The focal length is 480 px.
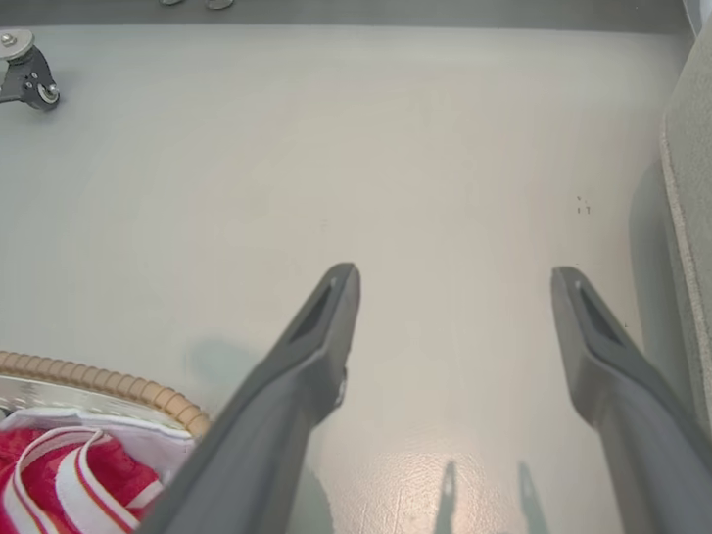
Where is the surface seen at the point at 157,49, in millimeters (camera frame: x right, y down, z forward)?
(-245, -271, 626)

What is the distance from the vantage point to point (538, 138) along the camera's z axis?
0.46 m

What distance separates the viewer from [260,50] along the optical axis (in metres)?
0.59

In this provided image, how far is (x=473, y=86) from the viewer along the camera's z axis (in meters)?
0.50

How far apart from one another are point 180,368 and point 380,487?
0.616 ft

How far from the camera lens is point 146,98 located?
585 mm

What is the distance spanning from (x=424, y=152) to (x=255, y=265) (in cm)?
19.4

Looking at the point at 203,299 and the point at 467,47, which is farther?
the point at 467,47

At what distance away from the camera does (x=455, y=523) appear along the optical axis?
12.70 inches

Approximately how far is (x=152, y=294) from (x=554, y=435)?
355 mm

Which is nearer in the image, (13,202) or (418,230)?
(418,230)

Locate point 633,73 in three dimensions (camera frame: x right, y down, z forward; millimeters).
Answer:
(300, -210, 471)

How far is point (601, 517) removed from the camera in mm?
303

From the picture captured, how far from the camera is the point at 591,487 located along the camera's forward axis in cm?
31.2

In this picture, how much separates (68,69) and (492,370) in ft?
2.05

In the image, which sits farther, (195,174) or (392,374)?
(195,174)

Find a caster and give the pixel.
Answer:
(30,74)

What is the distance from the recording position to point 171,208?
19.69 inches
